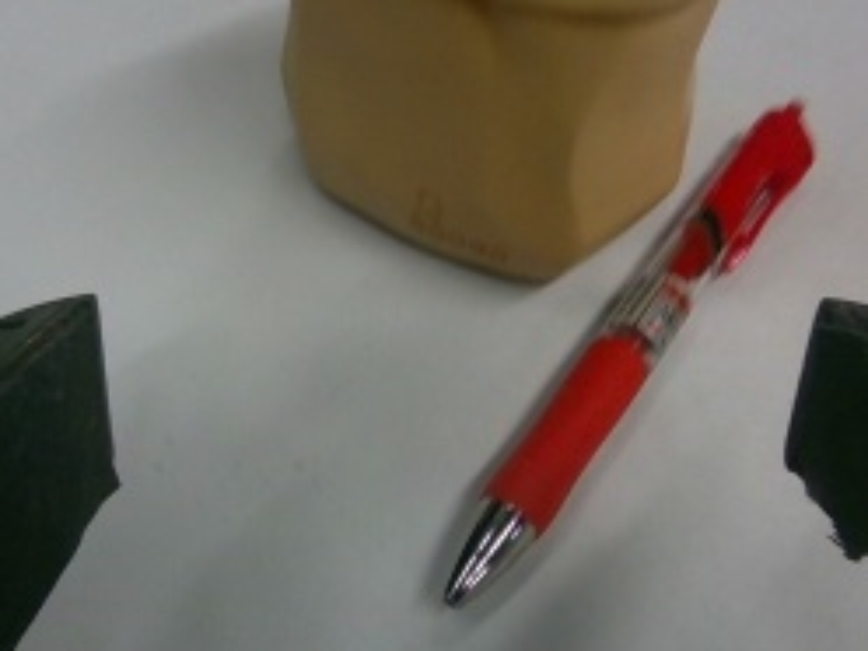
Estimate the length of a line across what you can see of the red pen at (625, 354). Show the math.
Actual size ≈ 1.1 cm
Endpoints: (594, 332), (648, 371)
Size in pixels = √((648 - 594)² + (371 - 332)²) = 67 px
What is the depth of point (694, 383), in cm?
14.2
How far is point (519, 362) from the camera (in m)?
0.142
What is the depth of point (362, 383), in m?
0.138
